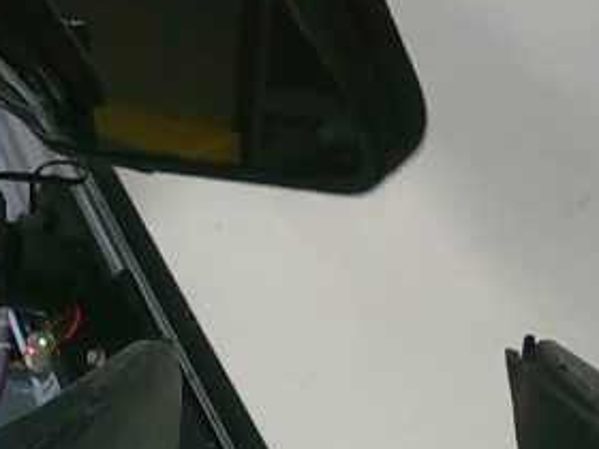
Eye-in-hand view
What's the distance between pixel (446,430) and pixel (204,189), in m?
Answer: 0.256 m
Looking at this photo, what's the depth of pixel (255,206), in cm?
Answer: 54.9 cm
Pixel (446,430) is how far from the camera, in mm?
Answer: 417 mm
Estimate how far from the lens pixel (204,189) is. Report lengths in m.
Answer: 0.587 m
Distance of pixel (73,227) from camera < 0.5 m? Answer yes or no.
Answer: no
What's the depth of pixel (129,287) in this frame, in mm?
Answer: 612 mm
